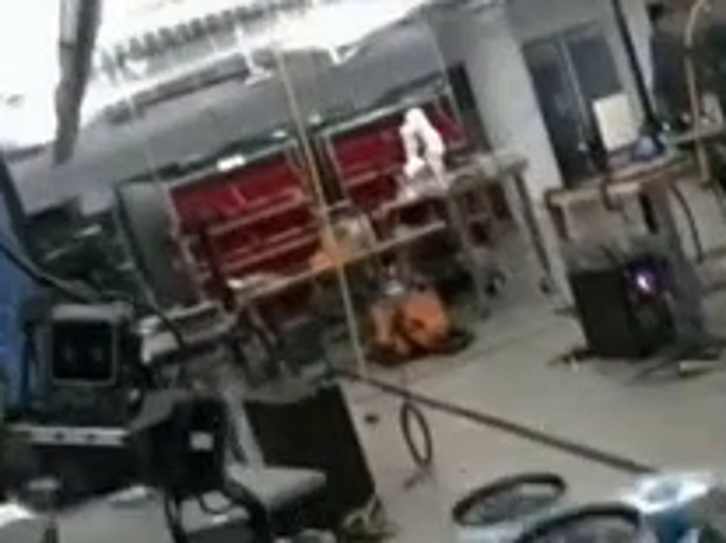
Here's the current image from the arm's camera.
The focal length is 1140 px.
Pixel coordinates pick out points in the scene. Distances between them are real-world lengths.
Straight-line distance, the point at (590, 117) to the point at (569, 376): 4.3 ft.
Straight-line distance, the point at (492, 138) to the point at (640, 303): 3.9 ft.
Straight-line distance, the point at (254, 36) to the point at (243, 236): 3.1 ft.
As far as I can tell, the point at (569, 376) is 17.8 ft from the camera.
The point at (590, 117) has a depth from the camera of 18.8 ft.
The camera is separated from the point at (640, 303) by 17.4 ft.
